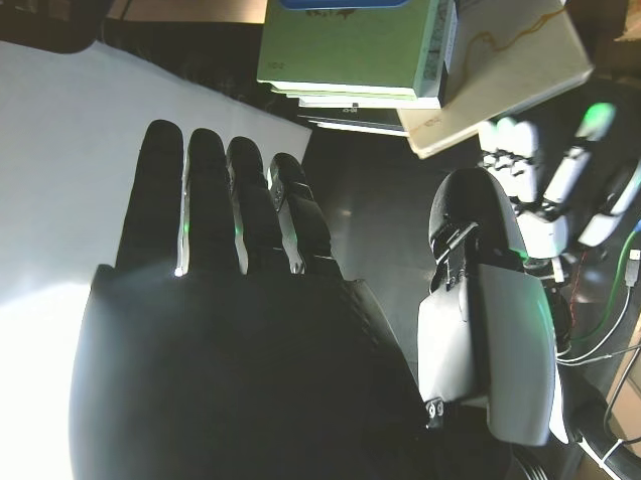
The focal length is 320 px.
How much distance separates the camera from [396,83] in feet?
0.904

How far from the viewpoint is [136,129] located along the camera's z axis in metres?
0.361

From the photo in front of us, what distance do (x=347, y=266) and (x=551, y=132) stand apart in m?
0.589

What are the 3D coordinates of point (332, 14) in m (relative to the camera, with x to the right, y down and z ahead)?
(0.011, -0.207, 0.295)

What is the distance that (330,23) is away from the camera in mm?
296

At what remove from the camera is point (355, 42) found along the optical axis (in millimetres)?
288

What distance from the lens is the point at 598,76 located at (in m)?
0.716

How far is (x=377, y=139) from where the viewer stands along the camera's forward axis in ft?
2.657

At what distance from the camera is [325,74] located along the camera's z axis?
0.981 ft

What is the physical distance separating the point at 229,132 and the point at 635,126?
2.952 feet

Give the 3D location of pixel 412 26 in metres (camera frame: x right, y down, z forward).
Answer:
(0.077, -0.180, 0.270)

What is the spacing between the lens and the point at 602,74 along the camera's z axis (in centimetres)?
72.8

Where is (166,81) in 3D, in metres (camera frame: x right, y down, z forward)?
(-0.181, -0.188, 0.378)

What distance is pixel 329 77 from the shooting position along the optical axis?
11.71 inches
